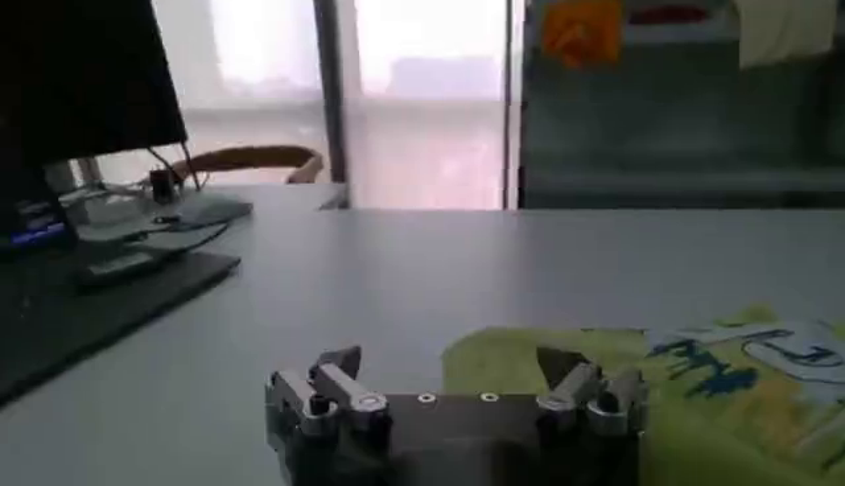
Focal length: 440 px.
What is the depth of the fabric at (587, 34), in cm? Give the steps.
Real size ≈ 18.0 cm
Opposite edges: (543, 34), (621, 34)
Size in the image = 621 − 543 = 78 px
Depth = focal length × real size / size in the image = 440 × 18.0 / 78 = 101.5 cm
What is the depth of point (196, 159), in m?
1.74
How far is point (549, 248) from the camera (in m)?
0.49
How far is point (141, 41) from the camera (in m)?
0.81
